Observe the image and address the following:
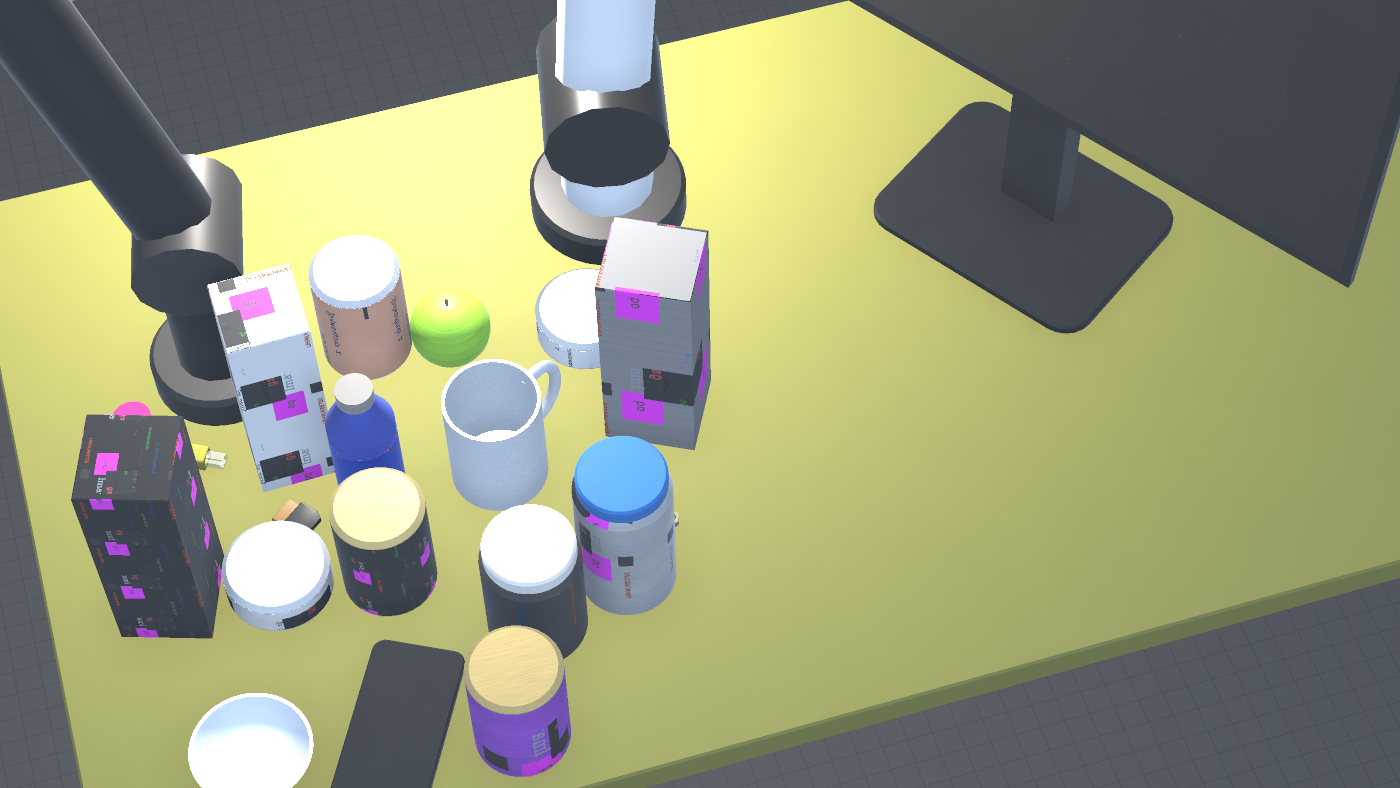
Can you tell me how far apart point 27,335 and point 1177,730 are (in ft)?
4.33

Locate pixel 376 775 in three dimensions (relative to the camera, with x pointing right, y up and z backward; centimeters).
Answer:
(-24.5, -28.9, -213.4)

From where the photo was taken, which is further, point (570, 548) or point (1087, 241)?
point (1087, 241)

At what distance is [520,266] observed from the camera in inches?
95.02

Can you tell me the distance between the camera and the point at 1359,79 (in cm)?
203.1

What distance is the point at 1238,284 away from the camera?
239.3 centimetres

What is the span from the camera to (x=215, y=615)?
7.286ft

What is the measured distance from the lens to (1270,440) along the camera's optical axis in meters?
2.30

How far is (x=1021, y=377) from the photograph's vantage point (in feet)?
7.68

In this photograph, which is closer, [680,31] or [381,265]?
[381,265]

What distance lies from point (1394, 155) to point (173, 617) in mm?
1123

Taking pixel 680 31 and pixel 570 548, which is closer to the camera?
pixel 570 548

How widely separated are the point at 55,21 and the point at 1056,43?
30.72 inches

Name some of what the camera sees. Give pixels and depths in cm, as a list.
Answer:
- box (274,375): 216.6 cm

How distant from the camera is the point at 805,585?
2.23 meters

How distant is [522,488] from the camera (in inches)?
88.92

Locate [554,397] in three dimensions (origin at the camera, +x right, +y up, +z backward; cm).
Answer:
(-11.8, -0.3, -229.2)

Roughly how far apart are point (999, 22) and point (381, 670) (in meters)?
0.71
